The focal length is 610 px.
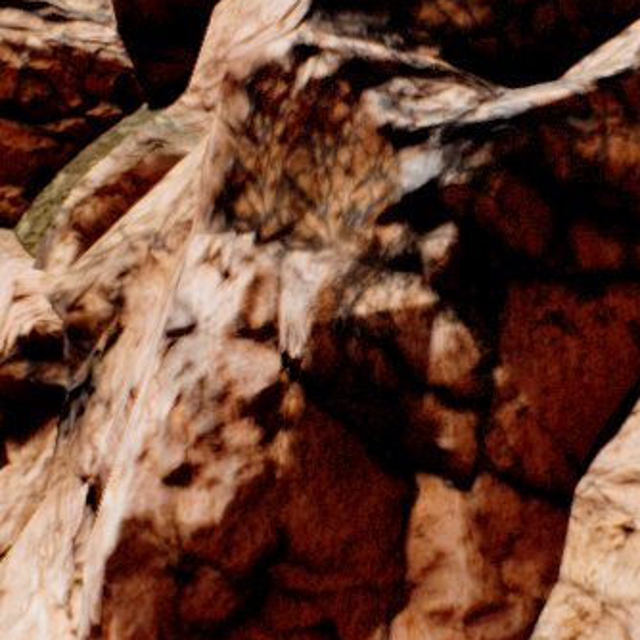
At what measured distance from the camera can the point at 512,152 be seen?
7.59 m

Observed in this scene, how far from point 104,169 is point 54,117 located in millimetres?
8547

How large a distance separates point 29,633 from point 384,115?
12155 millimetres

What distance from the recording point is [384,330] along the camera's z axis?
26.2 ft

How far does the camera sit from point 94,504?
44.6 ft

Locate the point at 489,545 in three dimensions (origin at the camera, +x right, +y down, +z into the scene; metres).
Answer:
(2.21, 2.90, 7.73)

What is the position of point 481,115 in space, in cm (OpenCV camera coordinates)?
(220, -273, 805)

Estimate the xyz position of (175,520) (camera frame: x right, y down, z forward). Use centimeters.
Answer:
(-182, 259, 808)

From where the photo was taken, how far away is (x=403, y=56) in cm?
925

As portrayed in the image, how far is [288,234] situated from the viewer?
9224 millimetres

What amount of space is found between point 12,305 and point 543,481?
52.5 ft

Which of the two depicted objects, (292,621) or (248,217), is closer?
(292,621)

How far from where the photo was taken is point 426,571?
8.05 metres

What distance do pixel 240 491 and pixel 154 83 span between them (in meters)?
22.1

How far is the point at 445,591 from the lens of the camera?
7.89 m

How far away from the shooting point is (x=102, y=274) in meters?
16.2

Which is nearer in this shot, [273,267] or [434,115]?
[434,115]

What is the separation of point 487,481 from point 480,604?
1.57 metres

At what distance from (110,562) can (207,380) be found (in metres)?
2.58

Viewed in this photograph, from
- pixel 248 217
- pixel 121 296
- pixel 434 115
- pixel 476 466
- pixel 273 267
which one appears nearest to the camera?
pixel 476 466

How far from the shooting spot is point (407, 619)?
8168 millimetres

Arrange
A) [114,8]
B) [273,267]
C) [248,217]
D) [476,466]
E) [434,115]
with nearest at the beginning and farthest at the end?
[476,466] → [434,115] → [273,267] → [248,217] → [114,8]

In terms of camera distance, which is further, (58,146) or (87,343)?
(58,146)
